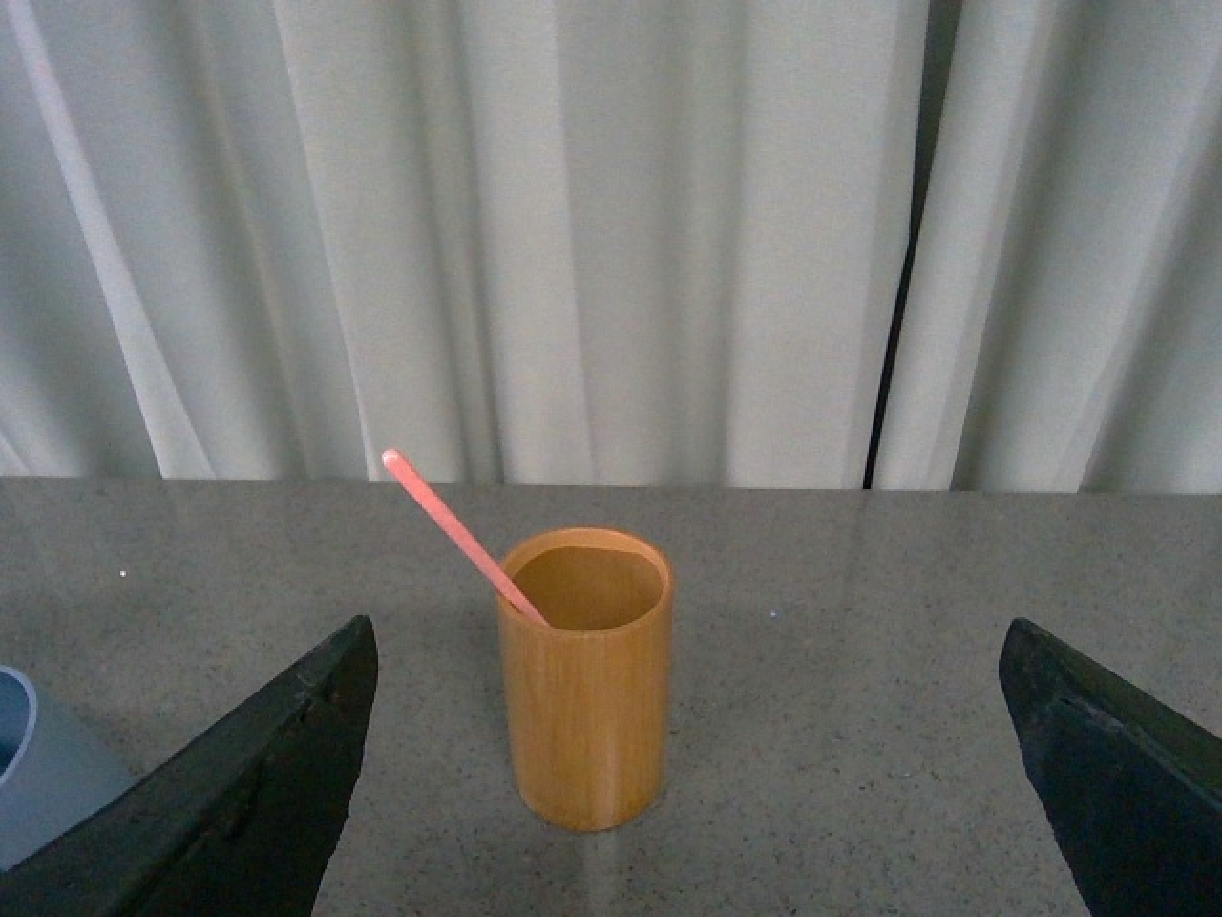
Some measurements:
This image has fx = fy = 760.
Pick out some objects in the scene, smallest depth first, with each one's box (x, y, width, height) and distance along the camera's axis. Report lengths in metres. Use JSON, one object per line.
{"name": "pink straw", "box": [382, 449, 168, 178], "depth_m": 0.282}
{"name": "blue-gray cup", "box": [0, 667, 134, 204], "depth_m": 0.305}
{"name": "orange cup", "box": [498, 527, 176, 304], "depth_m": 0.322}
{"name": "gray curtain", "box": [0, 0, 1222, 491], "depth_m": 0.539}

